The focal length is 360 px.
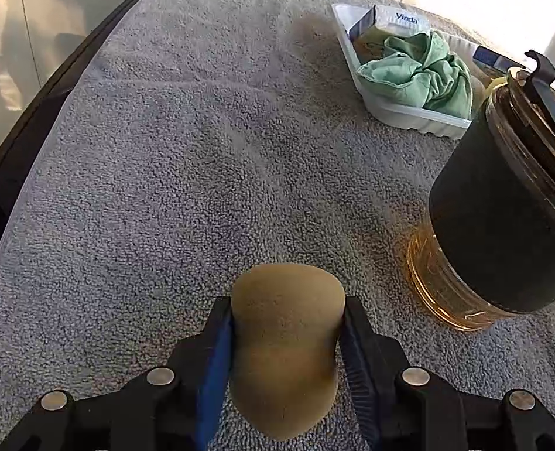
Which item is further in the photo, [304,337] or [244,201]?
[244,201]

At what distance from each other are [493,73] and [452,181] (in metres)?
0.295

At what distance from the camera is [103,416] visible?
0.067 m

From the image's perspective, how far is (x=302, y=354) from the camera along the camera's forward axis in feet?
0.329

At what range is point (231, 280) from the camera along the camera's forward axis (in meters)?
0.165

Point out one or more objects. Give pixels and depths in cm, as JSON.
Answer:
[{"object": "grey towel", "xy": [184, 170], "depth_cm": 20.0}, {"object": "tan makeup sponge", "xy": [286, 340], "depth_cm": 10.1}, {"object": "tissue pack", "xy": [391, 18], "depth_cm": 25.2}, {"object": "green cloth", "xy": [424, 74], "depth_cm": 23.6}, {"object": "white tray", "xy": [406, 116], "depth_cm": 23.9}]

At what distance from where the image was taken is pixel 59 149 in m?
0.194

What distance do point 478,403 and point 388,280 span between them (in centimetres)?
11.3

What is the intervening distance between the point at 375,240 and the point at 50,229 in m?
0.175

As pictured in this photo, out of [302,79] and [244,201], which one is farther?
[302,79]

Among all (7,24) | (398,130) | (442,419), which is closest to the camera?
(442,419)

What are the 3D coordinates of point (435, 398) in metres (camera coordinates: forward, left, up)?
(0.068, -0.035, -0.038)

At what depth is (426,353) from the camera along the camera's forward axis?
0.520 feet

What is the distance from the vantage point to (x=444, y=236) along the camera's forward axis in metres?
0.142

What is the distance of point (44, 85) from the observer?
23.5 cm

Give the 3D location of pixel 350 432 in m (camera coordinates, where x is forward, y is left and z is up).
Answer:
(0.132, -0.030, -0.087)

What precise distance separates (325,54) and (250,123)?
0.139 m

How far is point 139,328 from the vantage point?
14.5 cm
